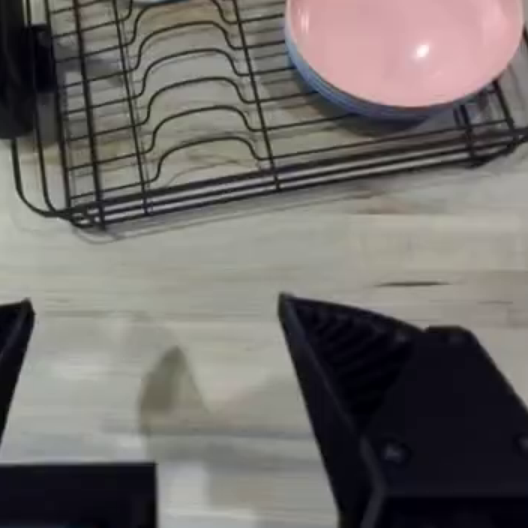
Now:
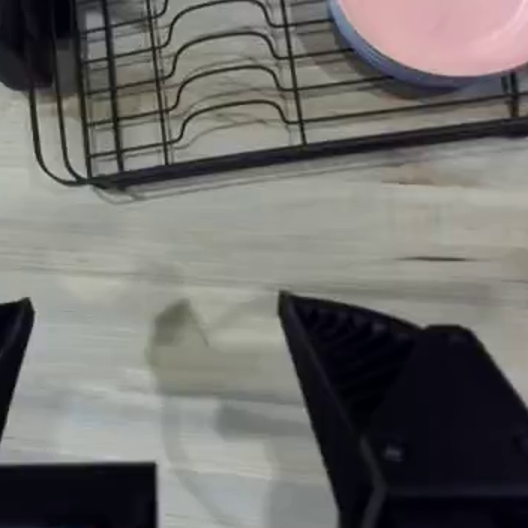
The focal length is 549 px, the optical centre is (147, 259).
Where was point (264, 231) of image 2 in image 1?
[243, 264]
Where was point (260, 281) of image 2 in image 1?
[243, 313]
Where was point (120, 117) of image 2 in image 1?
[99, 161]
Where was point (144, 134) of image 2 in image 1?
[122, 175]
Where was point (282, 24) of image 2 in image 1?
[248, 73]
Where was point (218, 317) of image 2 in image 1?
[203, 351]
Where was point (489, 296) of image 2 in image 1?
[468, 318]
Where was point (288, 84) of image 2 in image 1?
[257, 125]
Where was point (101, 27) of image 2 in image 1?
[79, 82]
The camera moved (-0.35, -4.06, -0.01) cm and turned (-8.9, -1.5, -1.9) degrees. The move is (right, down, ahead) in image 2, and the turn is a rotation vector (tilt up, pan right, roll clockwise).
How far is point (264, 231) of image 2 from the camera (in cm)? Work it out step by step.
Match in image 1: (243, 264)
Lens distortion: small
Corrected for the turn = (243, 264) rotated by (8.9, 1.5, 1.9) degrees = (260, 181)
Disparity in y = 181 - 231 = -50 px
Pixels from centre = 181 - 259 = -78 px
Depth = (focal length * move down - pixels from centre * move ahead) / disparity = (549 * (-4.06) - (-78) * (-0.01)) / (-50) = (-2228.94 - 0.78) / (-50) = -2229.72 / (-50) = 44.6 cm
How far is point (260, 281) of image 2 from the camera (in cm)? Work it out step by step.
Match in image 1: (243, 313)
Lens distortion: small
Corrected for the turn = (243, 313) rotated by (8.9, 1.5, 1.9) degrees = (257, 231)
Disparity in y = 231 - 281 = -50 px
Pixels from centre = 231 - 259 = -28 px
Depth = (focal length * move down - pixels from centre * move ahead) / disparity = (549 * (-4.06) - (-28) * (-0.01)) / (-50) = (-2228.94 - 0.28) / (-50) = -2229.22 / (-50) = 44.6 cm
